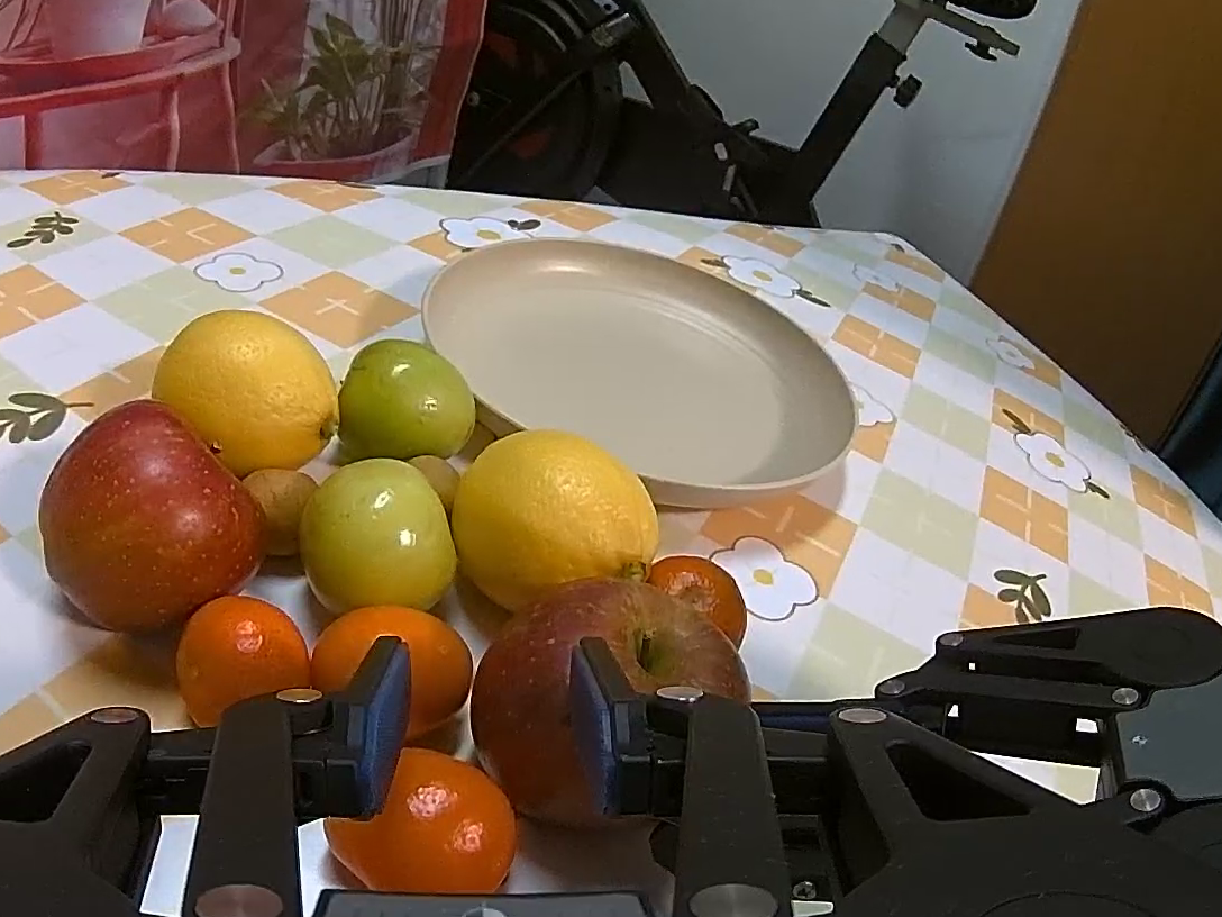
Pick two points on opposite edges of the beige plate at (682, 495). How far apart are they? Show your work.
Real span ≈ 19.3 cm
Opposite edges: (434, 278), (843, 459)
Apparent span = sqrt((843 - 434)^2 + (459 - 278)^2) = 447 px
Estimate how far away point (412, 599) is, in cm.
22.5
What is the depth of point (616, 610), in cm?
17.5
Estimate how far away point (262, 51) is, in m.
0.968
